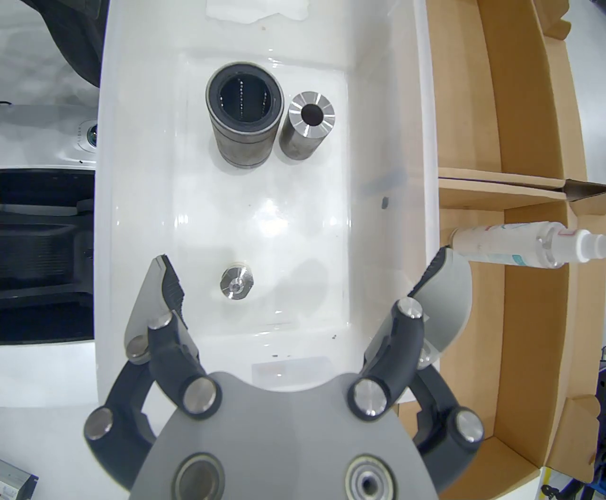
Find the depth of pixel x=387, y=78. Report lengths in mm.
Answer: Its depth is about 179 mm.
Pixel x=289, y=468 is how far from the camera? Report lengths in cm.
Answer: Somewhere near 4.5 cm.
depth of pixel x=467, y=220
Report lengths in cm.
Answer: 26.5 cm.
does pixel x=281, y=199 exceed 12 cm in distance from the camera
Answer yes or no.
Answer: Yes
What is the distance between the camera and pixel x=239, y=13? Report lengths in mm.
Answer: 172 mm, roughly.
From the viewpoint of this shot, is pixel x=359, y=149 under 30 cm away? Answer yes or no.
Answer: Yes
